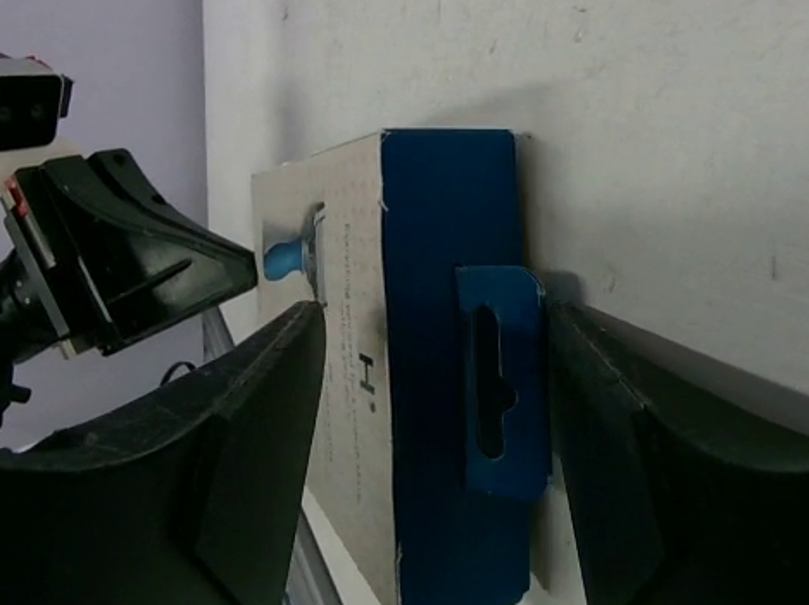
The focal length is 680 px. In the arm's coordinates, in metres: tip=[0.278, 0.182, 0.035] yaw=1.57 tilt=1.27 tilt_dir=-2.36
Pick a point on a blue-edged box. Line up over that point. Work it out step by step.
Blue-edged box: pixel (392, 228)
Going straight down, the gripper lands at: (423, 307)
Error right in the picture ≈ -0.003 m
Error up in the picture ≈ 0.018 m
Picture right, in the arm's axes = (cos(yaw), sin(yaw)) = (cos(1.57), sin(1.57)) = (0.001, 1.000)
Picture up, in the arm's axes = (-sin(yaw), cos(yaw)) = (-1.000, 0.001)
Move = error right * picture right + error up * picture up = -0.003 * (0.001, 1.000) + 0.018 * (-1.000, 0.001) = (-0.018, -0.003) m
Goal = tip + move = (0.278, 0.182) + (-0.018, -0.003) = (0.260, 0.179) m
Distance to move = sqrt((-0.018)^2 + (-0.003)^2) = 0.018 m
Lined up before moving (within 0.02 m)? 0.018 < 0.02, so yes
